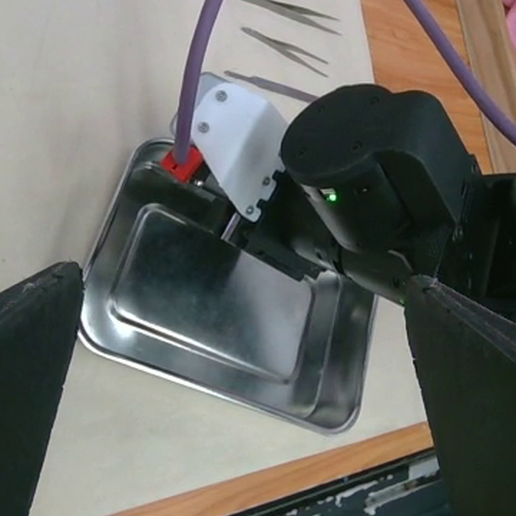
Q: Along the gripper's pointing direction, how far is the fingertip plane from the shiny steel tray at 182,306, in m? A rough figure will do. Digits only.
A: 0.14
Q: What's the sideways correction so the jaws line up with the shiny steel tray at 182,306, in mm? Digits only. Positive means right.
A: -48
